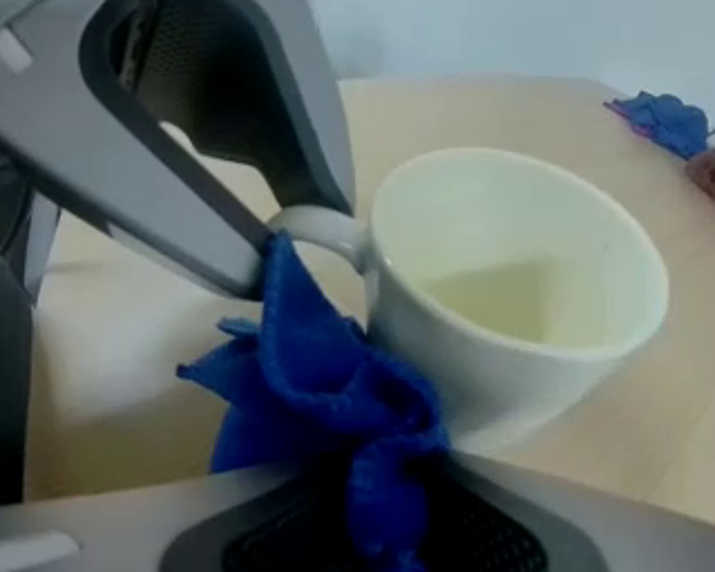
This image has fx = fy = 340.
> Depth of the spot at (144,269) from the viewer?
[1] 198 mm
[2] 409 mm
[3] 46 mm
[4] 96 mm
1
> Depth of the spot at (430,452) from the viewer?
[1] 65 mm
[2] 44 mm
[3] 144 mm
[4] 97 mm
4
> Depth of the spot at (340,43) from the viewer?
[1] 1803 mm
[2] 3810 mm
1
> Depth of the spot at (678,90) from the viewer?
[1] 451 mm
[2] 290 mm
1
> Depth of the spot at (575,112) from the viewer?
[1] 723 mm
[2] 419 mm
2
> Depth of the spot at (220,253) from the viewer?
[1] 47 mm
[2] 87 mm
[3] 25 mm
2
